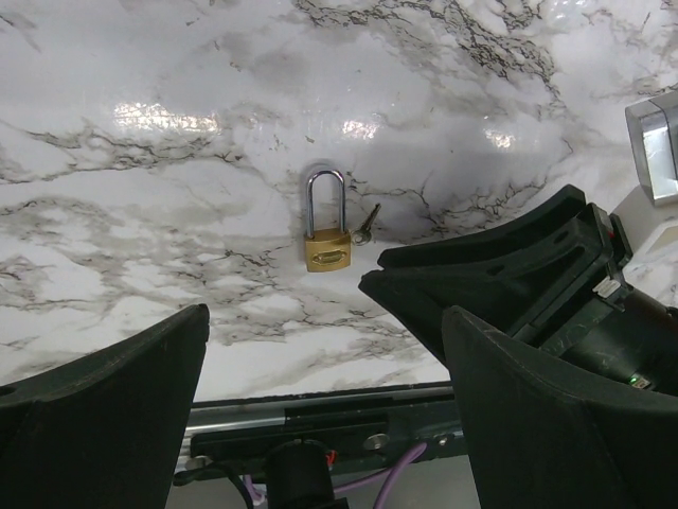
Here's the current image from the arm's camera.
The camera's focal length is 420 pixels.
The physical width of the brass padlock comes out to 2.6 centimetres.
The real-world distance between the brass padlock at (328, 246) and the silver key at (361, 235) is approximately 2.8 centimetres.
